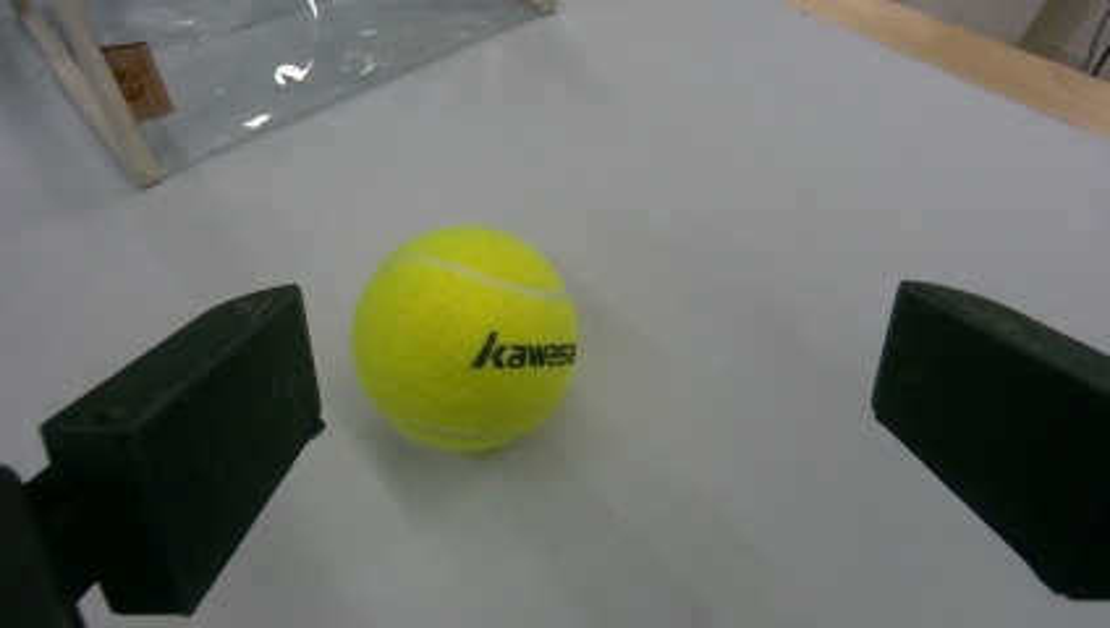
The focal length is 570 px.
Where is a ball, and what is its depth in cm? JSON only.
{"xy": [464, 338], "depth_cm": 14.3}
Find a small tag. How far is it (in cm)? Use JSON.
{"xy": [134, 79], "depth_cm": 23.8}
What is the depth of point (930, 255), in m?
0.237
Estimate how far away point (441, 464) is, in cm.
18.5
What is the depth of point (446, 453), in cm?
18.7
